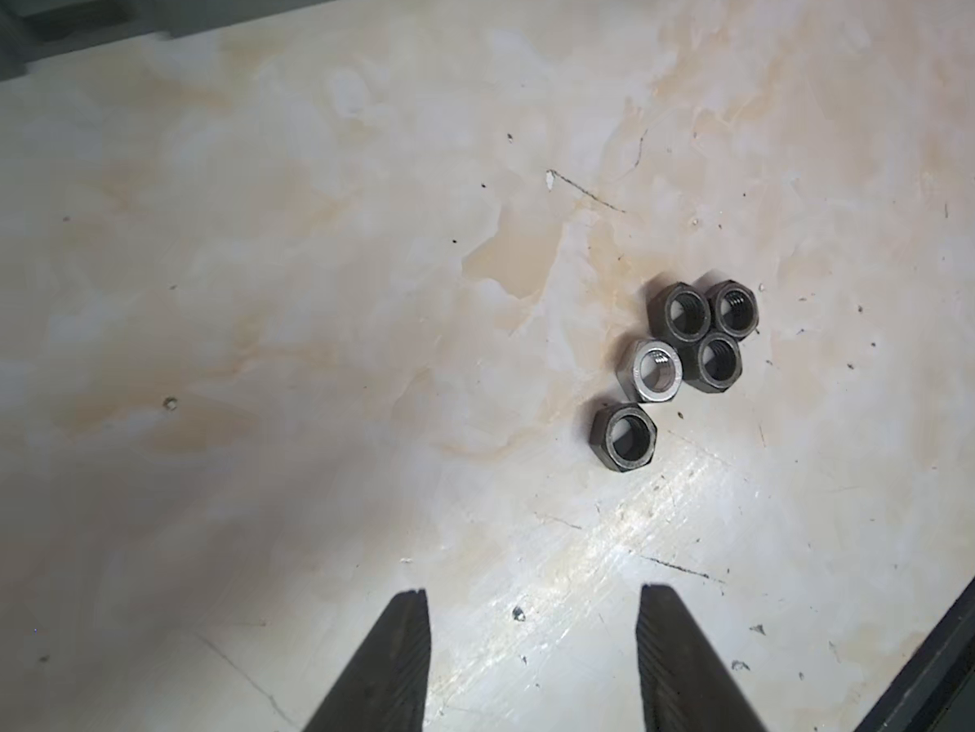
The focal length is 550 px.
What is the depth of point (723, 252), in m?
0.23
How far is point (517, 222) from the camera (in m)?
0.20
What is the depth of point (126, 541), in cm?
15.3
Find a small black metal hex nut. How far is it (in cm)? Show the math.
Pixel: (621, 428)
Edge pixels: (589, 437), (656, 437)
Size in pixels = 656 - 589 = 67 px
True size ~ 2.4 cm
Depth = focal length * true size / size in pixels = 550 * 2.4 / 67 = 19.7 cm
